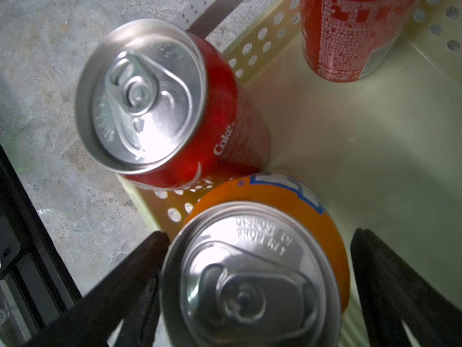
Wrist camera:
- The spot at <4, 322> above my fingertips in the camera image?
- no
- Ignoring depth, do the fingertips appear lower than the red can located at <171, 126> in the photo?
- yes
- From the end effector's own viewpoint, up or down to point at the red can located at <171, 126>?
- up
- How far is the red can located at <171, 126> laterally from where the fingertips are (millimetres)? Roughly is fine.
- left 36 millimetres
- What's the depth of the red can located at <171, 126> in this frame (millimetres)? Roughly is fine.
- 81 millimetres
